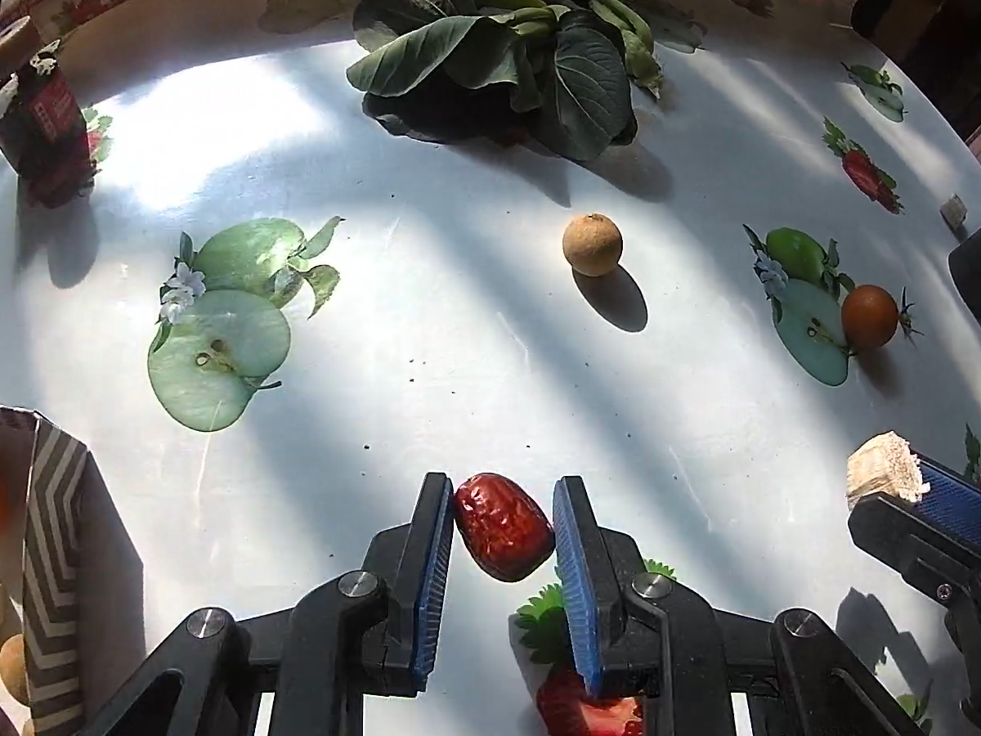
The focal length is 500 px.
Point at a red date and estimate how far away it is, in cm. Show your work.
Location: (504, 530)
Endpoints: (464, 482), (535, 568)
Span in the image = √((535 − 464)² + (568 − 482)²) = 112 px
Real span ≈ 2.7 cm
Depth = focal length × real span / span in the image = 500 × 2.7 / 112 = 12.1 cm
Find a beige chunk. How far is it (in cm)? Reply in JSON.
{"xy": [885, 467], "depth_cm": 11.4}
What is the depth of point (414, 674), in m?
0.066
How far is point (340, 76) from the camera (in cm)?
23.2
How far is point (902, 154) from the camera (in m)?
0.316
